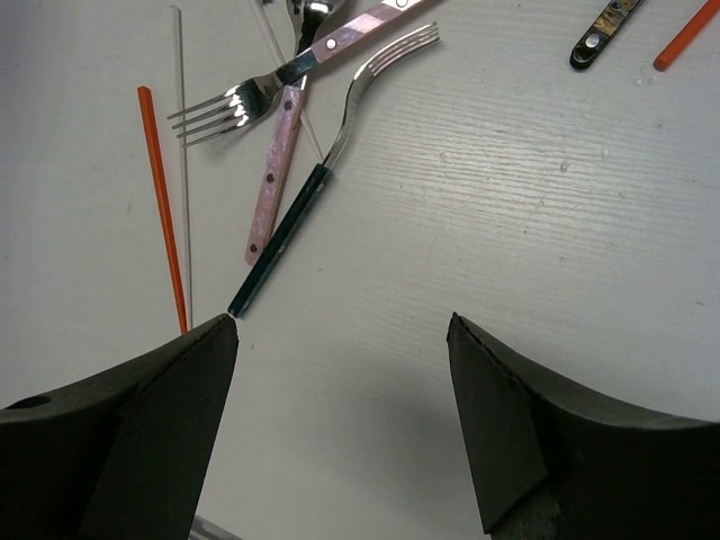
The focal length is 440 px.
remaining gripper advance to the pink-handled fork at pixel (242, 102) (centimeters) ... 18.4
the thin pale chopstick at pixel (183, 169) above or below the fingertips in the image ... above
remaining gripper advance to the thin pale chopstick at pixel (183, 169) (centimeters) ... 17.3
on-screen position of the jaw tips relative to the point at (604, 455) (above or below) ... above
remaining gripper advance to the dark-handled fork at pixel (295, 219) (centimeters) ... 11.7
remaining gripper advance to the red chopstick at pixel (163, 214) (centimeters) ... 15.0
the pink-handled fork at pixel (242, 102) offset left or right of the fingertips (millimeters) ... 71 to the left
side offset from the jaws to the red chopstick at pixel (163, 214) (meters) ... 0.135 to the left
